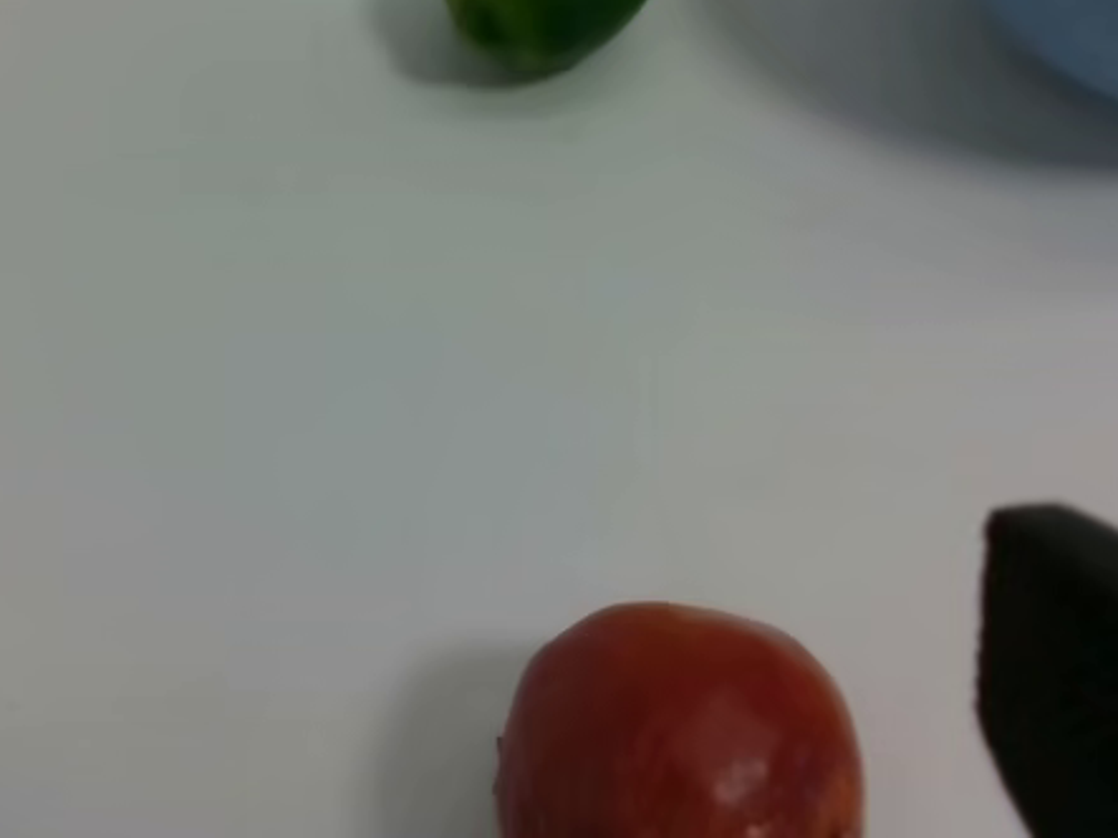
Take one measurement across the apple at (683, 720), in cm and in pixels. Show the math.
True size ≈ 6.7 cm
Opposite edges: (508, 720), (849, 720)
Size in pixels = 849 - 508 = 341 px
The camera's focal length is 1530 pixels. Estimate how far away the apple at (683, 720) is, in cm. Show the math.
Distance = focal length · true size / size in pixels = 1530 · 6.7 / 341 = 30.1 cm
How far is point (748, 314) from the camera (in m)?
0.418
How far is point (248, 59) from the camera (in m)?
0.489
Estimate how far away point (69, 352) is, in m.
0.414
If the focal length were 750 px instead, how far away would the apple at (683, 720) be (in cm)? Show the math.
Distance = focal length · true size / size in pixels = 750 · 6.7 / 341 = 14.7 cm
